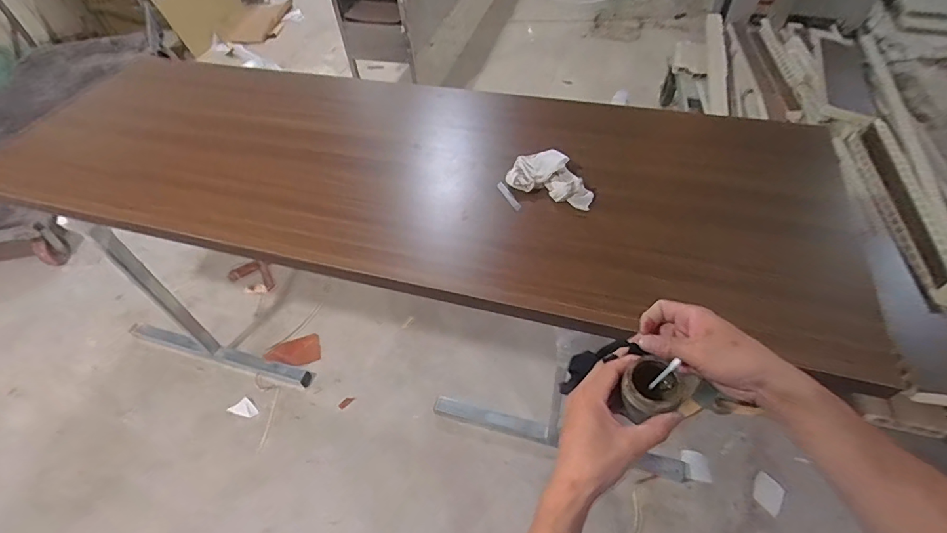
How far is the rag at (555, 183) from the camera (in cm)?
103.5
